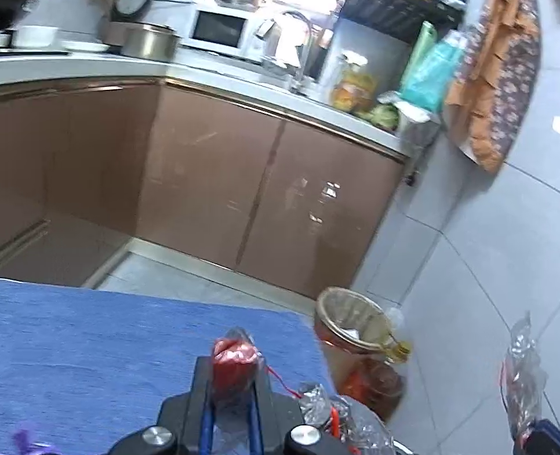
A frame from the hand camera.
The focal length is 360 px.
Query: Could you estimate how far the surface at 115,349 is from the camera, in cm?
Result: Close to 42.7 centimetres.
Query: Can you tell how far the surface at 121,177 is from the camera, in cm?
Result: That's 108.4 centimetres.
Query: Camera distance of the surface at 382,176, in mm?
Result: About 1219 millimetres.
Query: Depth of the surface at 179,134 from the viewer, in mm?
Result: Roughly 1218 millimetres from the viewpoint.
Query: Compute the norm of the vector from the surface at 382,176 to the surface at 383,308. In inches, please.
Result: 18.2 inches or so.
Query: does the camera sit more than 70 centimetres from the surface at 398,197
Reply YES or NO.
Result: YES
